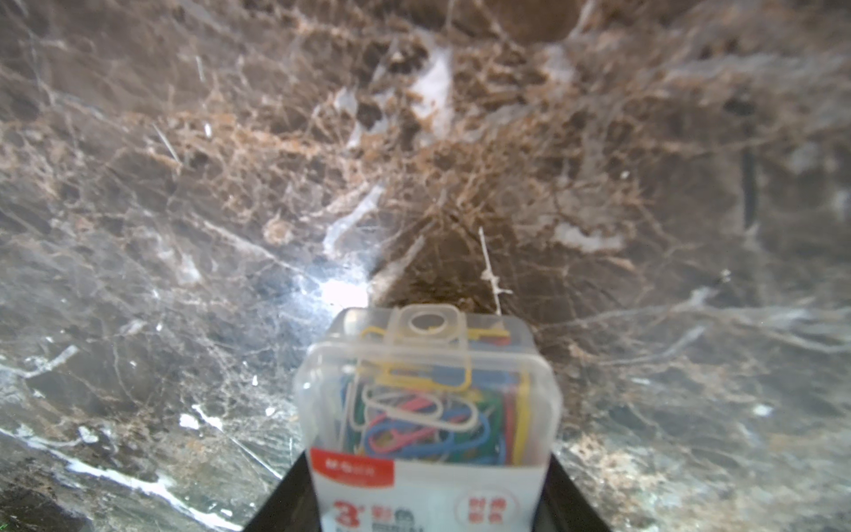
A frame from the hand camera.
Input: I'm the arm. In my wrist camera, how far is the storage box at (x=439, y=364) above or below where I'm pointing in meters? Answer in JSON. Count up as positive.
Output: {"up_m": 0.049}
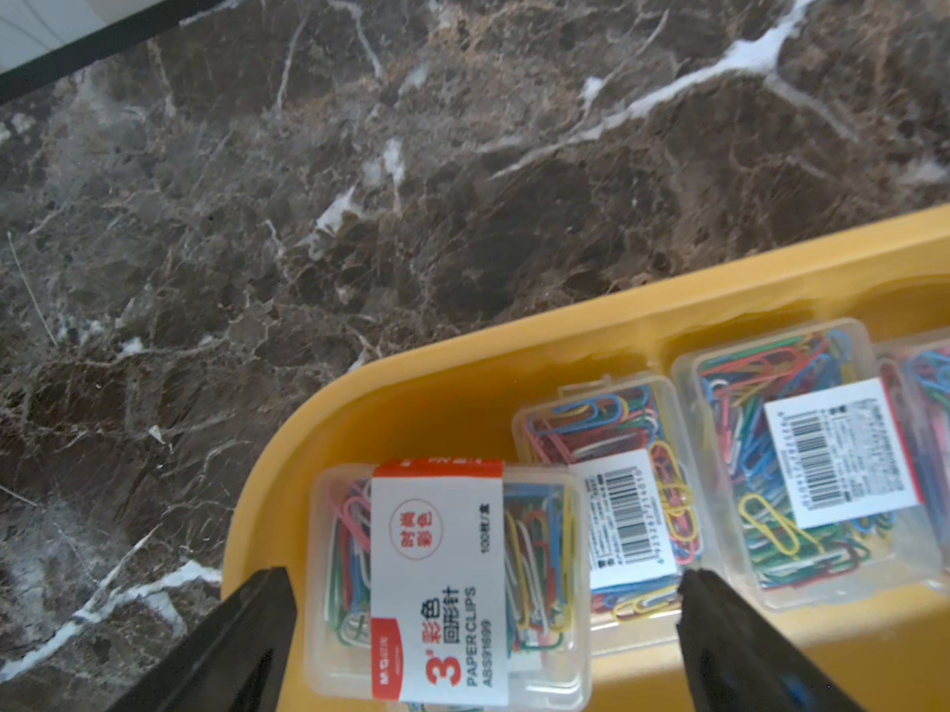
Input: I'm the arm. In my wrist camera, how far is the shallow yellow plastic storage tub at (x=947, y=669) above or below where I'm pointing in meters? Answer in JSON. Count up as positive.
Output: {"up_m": -0.057}
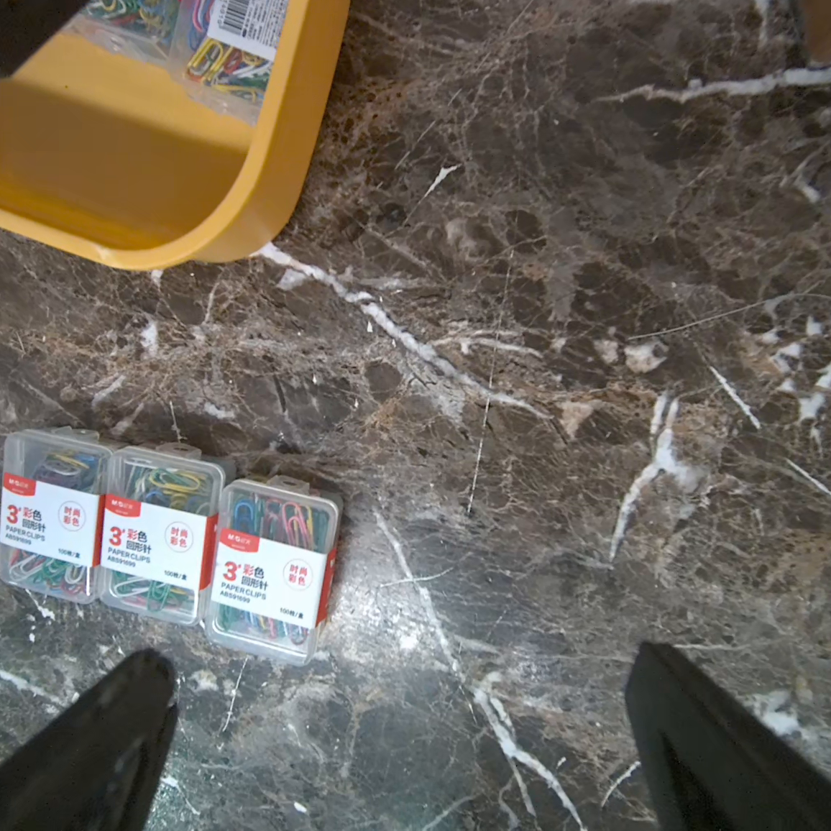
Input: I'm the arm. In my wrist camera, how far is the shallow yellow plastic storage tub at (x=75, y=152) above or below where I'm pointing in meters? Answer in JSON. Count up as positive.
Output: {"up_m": 0.083}
